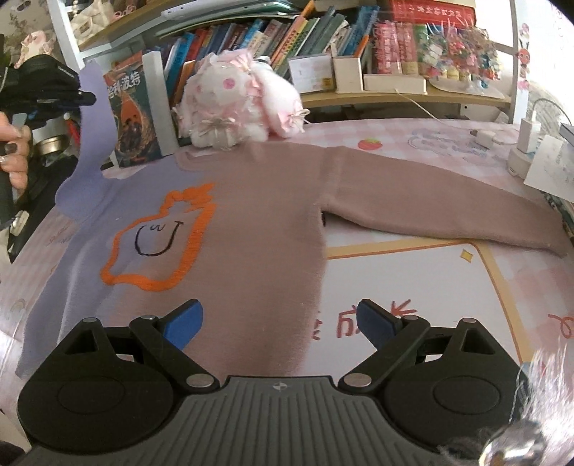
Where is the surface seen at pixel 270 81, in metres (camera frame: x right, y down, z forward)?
(-0.011, -0.245, 0.365)

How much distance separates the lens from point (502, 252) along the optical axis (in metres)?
0.19

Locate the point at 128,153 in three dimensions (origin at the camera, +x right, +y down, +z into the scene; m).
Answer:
(-0.328, -0.186, 0.502)

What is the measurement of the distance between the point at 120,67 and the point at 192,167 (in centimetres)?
29.5

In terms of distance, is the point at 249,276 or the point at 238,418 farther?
the point at 249,276

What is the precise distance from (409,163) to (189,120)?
0.38m

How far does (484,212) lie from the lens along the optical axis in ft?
0.71

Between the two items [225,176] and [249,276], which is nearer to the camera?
[249,276]

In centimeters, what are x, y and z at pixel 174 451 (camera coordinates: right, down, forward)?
(-1.8, 3.8, 3.4)

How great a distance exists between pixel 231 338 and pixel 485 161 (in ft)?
1.29

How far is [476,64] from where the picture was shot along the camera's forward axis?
0.33 m

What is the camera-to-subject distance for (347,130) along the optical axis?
410 millimetres

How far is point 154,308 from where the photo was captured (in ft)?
0.71

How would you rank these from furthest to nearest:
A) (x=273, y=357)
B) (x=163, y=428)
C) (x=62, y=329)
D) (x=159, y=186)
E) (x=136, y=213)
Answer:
(x=159, y=186), (x=136, y=213), (x=62, y=329), (x=273, y=357), (x=163, y=428)

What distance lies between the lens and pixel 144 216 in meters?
0.34

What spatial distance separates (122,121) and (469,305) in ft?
2.09

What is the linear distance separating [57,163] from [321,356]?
859 millimetres

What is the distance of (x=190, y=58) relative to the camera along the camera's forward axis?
1.498ft

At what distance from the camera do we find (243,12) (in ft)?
1.14

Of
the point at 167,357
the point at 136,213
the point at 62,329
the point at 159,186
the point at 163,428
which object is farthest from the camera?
the point at 159,186

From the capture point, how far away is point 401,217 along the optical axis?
23.9 cm

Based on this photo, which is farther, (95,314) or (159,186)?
(159,186)

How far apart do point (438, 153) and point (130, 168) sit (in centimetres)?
59.3
